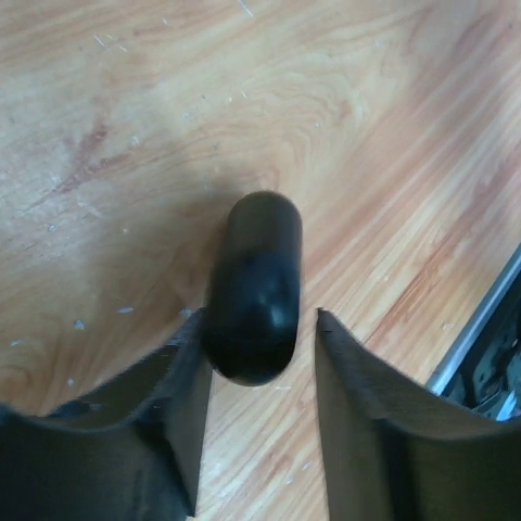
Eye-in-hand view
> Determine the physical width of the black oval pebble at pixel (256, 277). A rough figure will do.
22 mm
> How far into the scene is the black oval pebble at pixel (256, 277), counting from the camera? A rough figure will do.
113 mm
